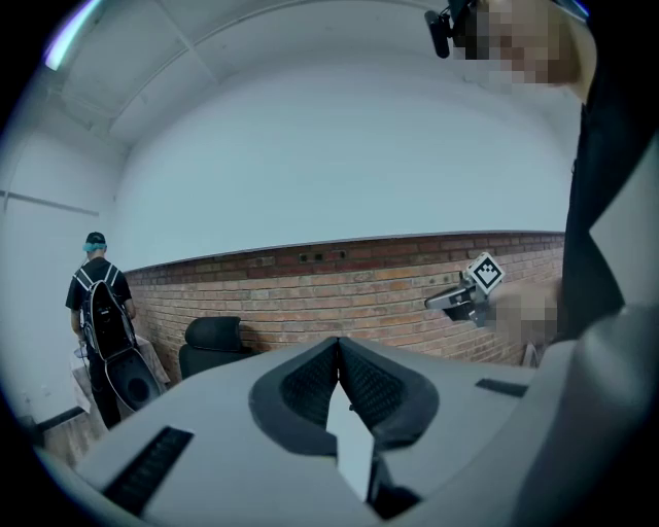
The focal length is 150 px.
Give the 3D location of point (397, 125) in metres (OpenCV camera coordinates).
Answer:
(0.337, -0.704, 0.603)

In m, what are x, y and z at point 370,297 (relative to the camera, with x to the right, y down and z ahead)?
(0.189, 0.174, 0.743)

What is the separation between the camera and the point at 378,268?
0.743 metres

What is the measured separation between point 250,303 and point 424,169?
111.3 cm

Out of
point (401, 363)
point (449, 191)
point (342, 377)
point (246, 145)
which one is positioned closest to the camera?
point (401, 363)

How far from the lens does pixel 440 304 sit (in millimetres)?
323

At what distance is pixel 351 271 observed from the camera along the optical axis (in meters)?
0.753

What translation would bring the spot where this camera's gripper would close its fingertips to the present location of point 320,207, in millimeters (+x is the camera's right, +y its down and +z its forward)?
(-54, -284, 515)

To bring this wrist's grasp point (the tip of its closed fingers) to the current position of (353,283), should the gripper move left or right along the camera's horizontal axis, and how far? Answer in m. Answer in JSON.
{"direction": "right", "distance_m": 0.099}

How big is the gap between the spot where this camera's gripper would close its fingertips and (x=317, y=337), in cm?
73.0

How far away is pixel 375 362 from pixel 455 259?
2.983 feet

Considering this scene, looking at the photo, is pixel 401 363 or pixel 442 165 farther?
pixel 442 165

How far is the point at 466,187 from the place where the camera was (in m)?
0.578

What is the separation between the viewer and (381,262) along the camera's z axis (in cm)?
74.2

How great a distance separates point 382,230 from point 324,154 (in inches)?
17.04

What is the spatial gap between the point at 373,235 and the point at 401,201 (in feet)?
0.643

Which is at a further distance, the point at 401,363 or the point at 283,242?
the point at 283,242

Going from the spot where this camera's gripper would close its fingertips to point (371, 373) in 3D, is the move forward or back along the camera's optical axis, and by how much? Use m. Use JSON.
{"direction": "back", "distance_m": 0.040}

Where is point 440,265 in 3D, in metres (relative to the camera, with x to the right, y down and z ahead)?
(0.565, 0.012, 0.716)

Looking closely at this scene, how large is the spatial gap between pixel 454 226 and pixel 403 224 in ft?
0.841

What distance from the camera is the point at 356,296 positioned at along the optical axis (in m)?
0.748

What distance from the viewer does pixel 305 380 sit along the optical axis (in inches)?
2.73

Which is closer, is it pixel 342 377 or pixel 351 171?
pixel 342 377

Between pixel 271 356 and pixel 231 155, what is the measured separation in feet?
3.330

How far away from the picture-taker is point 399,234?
1.974 feet

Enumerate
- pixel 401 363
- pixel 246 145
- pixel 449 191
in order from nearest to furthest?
pixel 401 363 → pixel 449 191 → pixel 246 145

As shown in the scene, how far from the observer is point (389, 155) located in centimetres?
60.6
